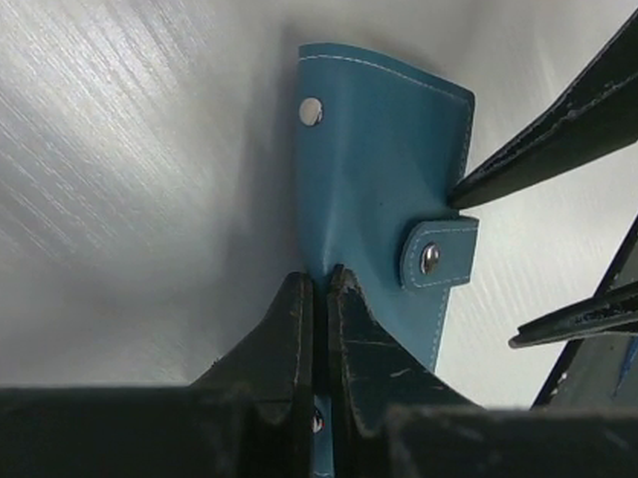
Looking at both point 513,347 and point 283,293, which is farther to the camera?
point 513,347

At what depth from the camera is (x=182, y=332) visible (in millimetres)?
144

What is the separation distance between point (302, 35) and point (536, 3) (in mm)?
120

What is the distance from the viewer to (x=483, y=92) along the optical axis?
0.209 meters

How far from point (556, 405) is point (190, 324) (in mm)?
120

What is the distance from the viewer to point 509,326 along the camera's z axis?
0.262m

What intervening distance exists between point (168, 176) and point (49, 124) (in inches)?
1.11

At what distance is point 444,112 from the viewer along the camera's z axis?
0.538ft

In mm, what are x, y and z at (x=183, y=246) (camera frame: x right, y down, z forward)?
(-31, 2, 139)

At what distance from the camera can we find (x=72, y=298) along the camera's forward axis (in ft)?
0.404

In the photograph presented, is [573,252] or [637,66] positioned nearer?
[637,66]

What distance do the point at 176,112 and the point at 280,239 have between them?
0.149 feet

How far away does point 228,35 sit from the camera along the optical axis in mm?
134

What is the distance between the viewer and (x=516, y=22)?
8.45 inches

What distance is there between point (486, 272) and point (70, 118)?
17.3cm

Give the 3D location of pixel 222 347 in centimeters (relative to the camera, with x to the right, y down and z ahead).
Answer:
(-2.5, 2.7, 15.4)

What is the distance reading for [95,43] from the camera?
4.50 inches

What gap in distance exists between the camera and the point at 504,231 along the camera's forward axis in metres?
0.241

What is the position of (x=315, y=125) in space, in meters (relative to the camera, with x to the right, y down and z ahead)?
(-0.001, -0.027, 0.139)

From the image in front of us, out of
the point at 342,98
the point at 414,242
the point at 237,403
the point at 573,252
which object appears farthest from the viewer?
the point at 573,252

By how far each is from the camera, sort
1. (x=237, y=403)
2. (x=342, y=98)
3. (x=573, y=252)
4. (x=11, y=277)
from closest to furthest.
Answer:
(x=237, y=403) < (x=11, y=277) < (x=342, y=98) < (x=573, y=252)

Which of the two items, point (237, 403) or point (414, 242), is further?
point (414, 242)
